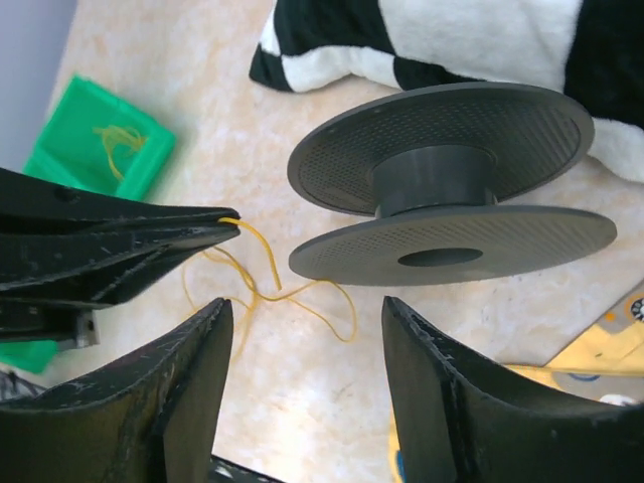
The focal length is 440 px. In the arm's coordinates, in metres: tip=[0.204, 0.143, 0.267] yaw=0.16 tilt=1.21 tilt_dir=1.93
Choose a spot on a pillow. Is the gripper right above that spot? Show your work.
Pillow: pixel (642, 57)
Spot straight below the gripper: (452, 347)
Gap right in the picture ≈ 0.138 m
Gap up in the picture ≈ 0.142 m
Picture right, in the arm's axes = (cos(yaw), sin(yaw)) = (cos(0.16), sin(0.16)) = (0.987, 0.159)
Picture up, in the arm's axes = (-sin(yaw), cos(yaw)) = (-0.159, 0.987)
Move = gap right × picture right + gap up × picture up = 0.138 × (0.987, 0.159) + 0.142 × (-0.159, 0.987) = (0.114, 0.162) m
Goal = tip + move = (0.204, 0.143) + (0.114, 0.162) = (0.318, 0.305) m
Distance to move = √(0.114² + 0.162²) = 0.198 m
Lined up (within 0.02 m)? 0.198 ≥ 0.02, so no
